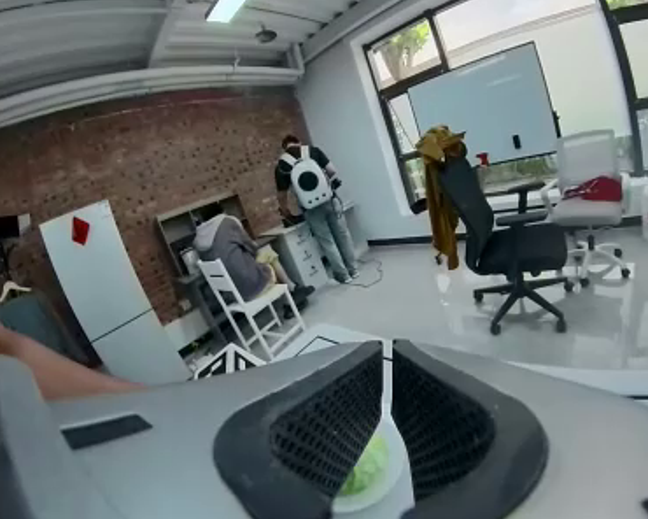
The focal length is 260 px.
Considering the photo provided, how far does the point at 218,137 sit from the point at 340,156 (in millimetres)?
1492

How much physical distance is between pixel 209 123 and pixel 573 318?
3498mm

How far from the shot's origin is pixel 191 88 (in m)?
2.39

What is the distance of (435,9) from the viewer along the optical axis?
1756 millimetres

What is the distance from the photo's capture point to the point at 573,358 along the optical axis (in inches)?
35.83

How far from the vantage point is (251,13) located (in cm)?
184.2

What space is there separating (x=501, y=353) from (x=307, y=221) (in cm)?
208.0

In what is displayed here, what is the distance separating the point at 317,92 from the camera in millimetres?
2997

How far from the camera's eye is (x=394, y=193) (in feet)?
9.66

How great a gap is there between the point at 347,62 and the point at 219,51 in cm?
145.3

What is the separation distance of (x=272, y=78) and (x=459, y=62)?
6.951 feet

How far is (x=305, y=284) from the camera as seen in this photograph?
9.267ft

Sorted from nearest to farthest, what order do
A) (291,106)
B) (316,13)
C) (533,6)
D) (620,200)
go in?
(620,200), (533,6), (316,13), (291,106)

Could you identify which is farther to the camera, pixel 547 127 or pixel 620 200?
pixel 547 127

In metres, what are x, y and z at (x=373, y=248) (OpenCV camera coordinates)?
(0.633, -0.138, 3.368)

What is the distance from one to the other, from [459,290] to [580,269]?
899 mm

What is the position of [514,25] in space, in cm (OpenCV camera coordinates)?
(163.4, -209.6, 140.1)

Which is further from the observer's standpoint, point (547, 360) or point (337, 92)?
point (337, 92)

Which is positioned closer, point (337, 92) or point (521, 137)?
point (521, 137)

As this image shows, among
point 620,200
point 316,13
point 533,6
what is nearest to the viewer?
point 620,200

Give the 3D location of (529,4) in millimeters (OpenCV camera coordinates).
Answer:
(1720, -2231, 1196)

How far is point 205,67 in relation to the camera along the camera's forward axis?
210.3 cm

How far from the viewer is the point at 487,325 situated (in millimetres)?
1404
